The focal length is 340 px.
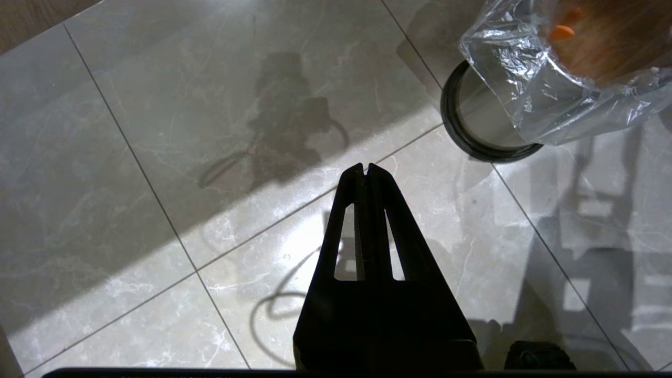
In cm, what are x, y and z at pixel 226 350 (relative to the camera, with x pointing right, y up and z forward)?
(-21.7, -30.7, 67.0)

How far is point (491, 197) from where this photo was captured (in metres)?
0.69

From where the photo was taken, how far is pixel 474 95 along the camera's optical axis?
61.3 centimetres

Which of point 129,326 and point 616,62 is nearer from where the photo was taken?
point 616,62

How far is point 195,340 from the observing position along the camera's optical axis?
0.67 meters

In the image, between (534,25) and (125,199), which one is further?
(125,199)

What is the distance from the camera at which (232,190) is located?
27.65 inches

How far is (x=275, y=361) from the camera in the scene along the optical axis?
26.14 inches

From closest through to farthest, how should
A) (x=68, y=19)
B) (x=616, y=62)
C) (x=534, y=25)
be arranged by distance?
(x=534, y=25)
(x=616, y=62)
(x=68, y=19)

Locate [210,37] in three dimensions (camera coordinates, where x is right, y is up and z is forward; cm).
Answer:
(-27.6, 34.8, 74.5)

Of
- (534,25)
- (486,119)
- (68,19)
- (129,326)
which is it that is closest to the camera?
(534,25)

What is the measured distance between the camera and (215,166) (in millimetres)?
708

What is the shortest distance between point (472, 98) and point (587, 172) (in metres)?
0.31

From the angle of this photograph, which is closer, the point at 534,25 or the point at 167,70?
the point at 534,25

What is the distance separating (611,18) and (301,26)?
21.78 inches

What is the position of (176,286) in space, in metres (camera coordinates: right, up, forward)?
(-0.321, -0.184, 0.683)

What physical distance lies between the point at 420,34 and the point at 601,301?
657 millimetres

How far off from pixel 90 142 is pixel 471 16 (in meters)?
0.85

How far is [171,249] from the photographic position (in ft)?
2.27

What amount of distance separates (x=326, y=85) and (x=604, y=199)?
2.028 ft

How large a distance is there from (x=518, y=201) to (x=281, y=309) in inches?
20.68

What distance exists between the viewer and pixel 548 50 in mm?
390

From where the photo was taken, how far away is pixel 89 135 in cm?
71.9
